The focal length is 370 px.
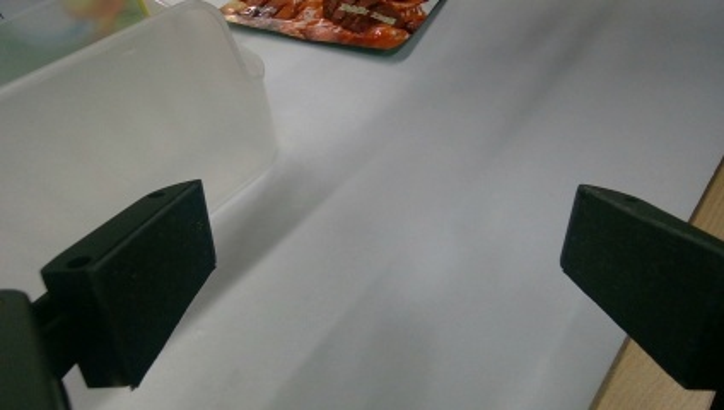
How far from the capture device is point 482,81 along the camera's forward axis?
8.74 inches

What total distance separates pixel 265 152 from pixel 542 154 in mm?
139

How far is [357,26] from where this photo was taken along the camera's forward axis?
25.5 centimetres

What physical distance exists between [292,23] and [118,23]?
0.110m

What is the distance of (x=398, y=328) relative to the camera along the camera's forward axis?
0.141 m

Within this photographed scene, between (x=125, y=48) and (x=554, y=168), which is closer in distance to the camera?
(x=125, y=48)

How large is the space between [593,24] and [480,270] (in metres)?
0.203

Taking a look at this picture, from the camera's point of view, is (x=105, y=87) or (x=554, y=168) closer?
(x=105, y=87)

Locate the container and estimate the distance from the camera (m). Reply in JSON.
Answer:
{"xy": [128, 110], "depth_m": 0.120}

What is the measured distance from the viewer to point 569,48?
232 mm

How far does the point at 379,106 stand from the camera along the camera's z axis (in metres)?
0.217

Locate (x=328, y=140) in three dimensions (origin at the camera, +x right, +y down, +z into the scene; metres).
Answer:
(-0.019, -0.036, 0.205)

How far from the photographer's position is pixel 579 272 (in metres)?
0.089

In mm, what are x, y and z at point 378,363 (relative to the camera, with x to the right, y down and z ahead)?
(6, 57, 135)

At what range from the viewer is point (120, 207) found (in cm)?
13.8

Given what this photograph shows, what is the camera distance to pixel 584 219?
0.085 m

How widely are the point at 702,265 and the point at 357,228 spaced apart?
124 mm

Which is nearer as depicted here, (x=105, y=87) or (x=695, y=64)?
(x=105, y=87)
